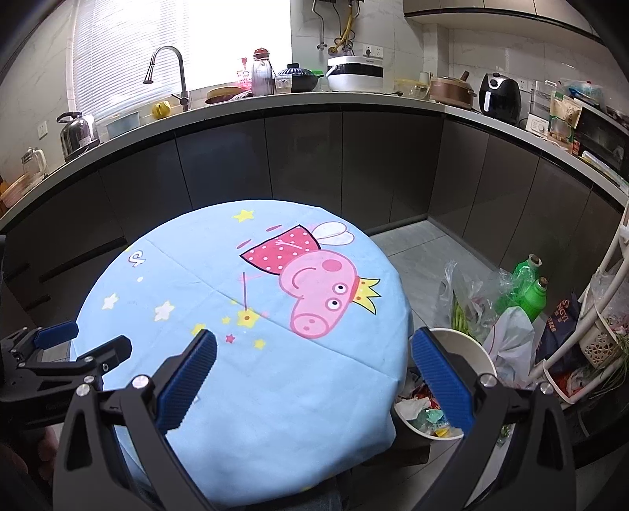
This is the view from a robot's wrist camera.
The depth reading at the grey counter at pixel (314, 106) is 32 inches.
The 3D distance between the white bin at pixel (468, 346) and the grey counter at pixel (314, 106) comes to 36 inches.
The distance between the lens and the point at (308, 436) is 7 inches.
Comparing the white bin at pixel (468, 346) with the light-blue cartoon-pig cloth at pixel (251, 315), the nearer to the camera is the light-blue cartoon-pig cloth.
